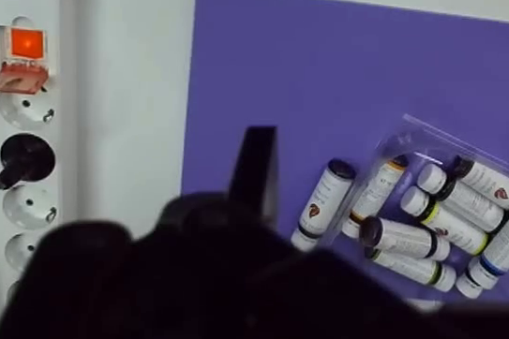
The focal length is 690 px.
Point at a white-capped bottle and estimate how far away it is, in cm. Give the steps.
Position in the image: (377, 189)
Edges: (347, 234), (401, 154)
Size in the image = √((401 - 347)² + (234 - 154)²) = 97 px
Physical size ≈ 8.0 cm
Depth = focal length × physical size / size in the image = 690 × 8.0 / 97 = 56.9 cm
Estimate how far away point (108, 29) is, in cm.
51.5
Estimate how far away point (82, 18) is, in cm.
51.1
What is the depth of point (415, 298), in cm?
59.0
